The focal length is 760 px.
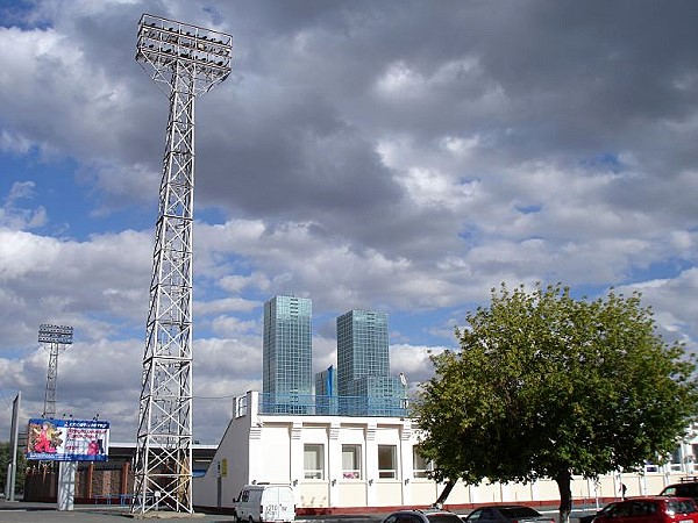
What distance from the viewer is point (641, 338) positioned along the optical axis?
2717cm

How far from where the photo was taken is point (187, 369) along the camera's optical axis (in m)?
46.3

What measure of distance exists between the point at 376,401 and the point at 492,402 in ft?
73.9

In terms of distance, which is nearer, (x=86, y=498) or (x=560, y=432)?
(x=560, y=432)

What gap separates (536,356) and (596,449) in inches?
150

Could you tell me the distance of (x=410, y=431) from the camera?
48.7m

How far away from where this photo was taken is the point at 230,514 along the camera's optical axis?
46.3 meters

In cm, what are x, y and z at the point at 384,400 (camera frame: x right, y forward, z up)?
(231, 4953, -905)

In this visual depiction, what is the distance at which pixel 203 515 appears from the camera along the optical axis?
4469 cm

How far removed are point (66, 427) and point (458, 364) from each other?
121 ft

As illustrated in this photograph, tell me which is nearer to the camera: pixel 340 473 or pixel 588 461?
pixel 588 461

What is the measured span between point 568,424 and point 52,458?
41.1 meters

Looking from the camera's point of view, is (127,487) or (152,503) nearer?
(152,503)

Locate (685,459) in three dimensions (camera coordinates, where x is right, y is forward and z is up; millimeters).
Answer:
(24794, 56000, -14602)

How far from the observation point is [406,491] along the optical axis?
47.7 m

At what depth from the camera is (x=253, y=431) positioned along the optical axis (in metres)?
44.6

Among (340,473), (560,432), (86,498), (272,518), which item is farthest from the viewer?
(86,498)

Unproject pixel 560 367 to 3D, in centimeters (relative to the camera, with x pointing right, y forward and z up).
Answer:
(760, 2738, -383)

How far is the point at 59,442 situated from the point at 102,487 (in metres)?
26.0

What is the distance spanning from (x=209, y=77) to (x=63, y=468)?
3092 cm

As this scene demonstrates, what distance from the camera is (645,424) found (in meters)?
26.9

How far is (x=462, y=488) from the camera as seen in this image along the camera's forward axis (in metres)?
48.9

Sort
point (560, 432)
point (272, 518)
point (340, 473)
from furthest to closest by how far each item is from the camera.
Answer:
point (340, 473), point (272, 518), point (560, 432)
